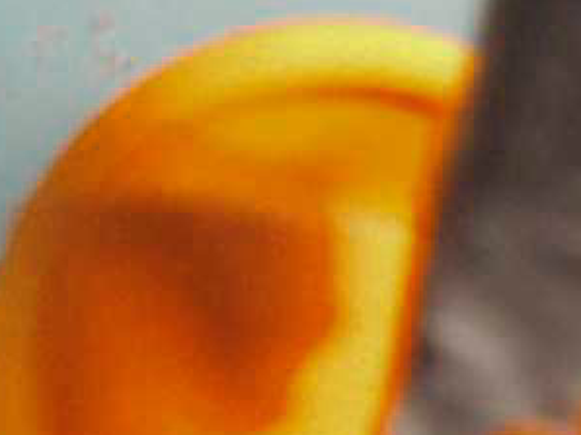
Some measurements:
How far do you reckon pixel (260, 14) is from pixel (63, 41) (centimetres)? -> Best guess: 3.3 centimetres.
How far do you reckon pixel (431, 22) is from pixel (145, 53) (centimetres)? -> Best guess: 5.0 centimetres.
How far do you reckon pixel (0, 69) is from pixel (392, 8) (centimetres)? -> Best guess: 6.7 centimetres.
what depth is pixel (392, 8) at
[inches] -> 8.5 inches, roughly.
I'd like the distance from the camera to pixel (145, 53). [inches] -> Maybe 8.2 inches.
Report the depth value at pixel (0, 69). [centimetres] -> It's about 20.7 centimetres away.
